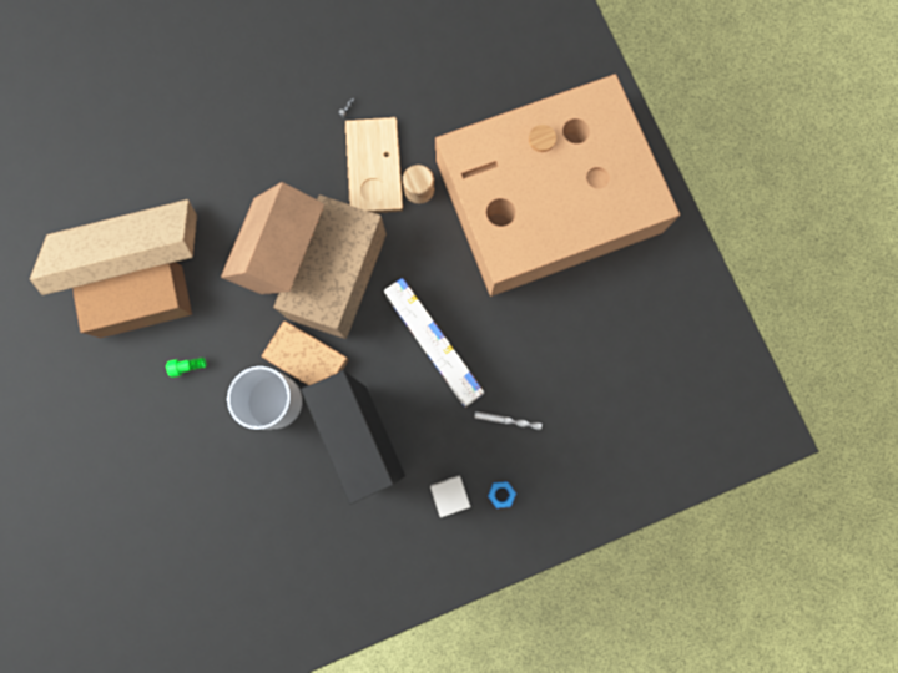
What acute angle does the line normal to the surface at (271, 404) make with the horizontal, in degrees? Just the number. 90
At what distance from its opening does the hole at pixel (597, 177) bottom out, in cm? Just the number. 0.8
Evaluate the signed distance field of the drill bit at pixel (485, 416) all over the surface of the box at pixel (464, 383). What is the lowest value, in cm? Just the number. 1.2
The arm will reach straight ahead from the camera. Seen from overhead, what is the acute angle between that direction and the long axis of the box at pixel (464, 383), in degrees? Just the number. 36
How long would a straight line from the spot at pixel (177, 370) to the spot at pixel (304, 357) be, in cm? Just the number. 14.3
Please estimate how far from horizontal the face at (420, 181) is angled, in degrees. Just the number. 0
